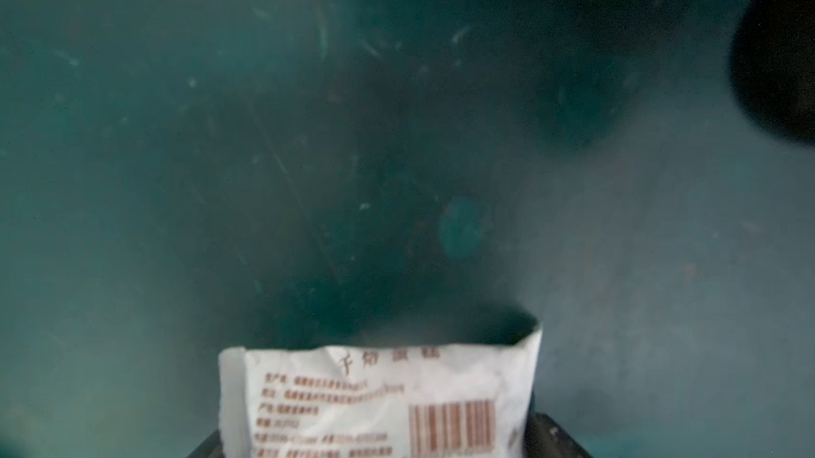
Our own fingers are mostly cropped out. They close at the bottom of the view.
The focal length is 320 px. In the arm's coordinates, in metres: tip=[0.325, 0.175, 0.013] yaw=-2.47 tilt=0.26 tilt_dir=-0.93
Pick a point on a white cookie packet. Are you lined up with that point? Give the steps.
White cookie packet: at (376, 422)
Going straight down, the gripper lands at: (379, 439)
Error right in the picture ≈ -0.001 m
Error up in the picture ≈ 0.013 m
Picture right, in the arm's axes = (cos(yaw), sin(yaw)) = (cos(-2.47), sin(-2.47)) = (-0.783, -0.622)
Picture up, in the arm's axes = (-sin(yaw), cos(yaw)) = (0.622, -0.783)
Move = error right × picture right + error up × picture up = -0.001 × (-0.783, -0.622) + 0.013 × (0.622, -0.783) = (0.009, -0.010) m
Goal = tip + move = (0.325, 0.175) + (0.009, -0.010) = (0.334, 0.165) m
Distance to move = √(0.009² + (-0.010)²) = 0.013 m
Lined up (within 0.02 m)? 0.013 < 0.02, so yes
